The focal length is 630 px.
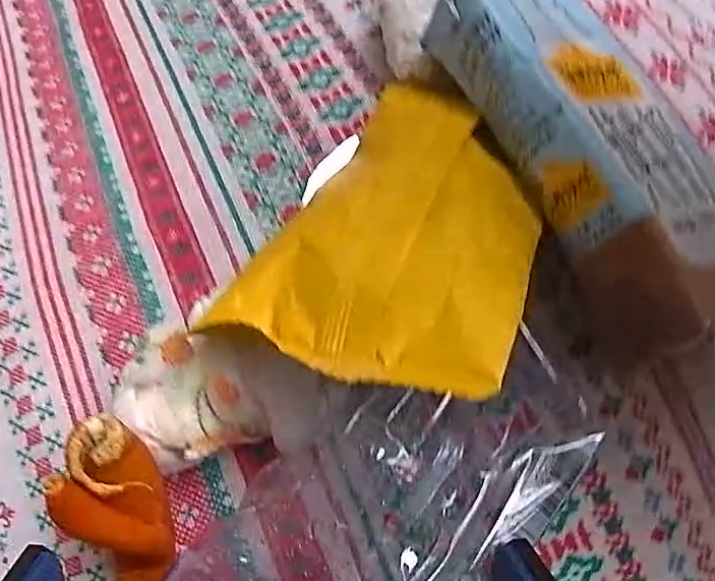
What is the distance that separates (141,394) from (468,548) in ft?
0.309

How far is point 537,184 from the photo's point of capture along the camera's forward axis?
0.152 metres

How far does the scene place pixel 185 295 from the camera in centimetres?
19.4

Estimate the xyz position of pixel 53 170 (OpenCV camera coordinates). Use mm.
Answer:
(-115, -50, 220)

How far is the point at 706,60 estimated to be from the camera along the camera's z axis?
20.2 centimetres

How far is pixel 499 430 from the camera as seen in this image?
0.164 m

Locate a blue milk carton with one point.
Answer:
[576,122]

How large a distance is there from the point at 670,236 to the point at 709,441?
2.63 inches

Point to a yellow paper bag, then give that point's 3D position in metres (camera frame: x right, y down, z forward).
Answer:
(392, 254), at (0.007, -0.008, 0.134)

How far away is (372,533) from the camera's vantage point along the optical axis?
15.4 cm

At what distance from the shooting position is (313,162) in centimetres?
20.4

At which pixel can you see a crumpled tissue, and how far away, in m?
(187, 398), 0.146 m

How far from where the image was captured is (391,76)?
0.699 ft

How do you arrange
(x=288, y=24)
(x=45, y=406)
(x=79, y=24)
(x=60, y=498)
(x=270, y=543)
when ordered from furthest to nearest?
(x=79, y=24), (x=288, y=24), (x=45, y=406), (x=270, y=543), (x=60, y=498)

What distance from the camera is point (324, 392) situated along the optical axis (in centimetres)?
14.7

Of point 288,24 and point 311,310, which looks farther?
point 288,24

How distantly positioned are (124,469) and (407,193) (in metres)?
0.095

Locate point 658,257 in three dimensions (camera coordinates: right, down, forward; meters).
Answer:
(0.068, -0.009, 0.130)

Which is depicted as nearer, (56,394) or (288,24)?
(56,394)

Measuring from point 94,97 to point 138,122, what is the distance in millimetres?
30
